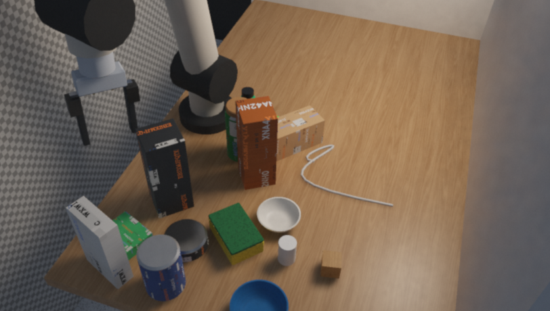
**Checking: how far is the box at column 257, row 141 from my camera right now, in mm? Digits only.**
1030

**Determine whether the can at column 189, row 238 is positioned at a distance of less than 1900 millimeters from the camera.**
Yes.

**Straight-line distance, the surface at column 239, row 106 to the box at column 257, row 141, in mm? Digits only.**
79

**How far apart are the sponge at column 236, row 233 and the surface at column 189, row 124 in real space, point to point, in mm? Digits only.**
356

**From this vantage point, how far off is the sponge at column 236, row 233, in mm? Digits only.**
992

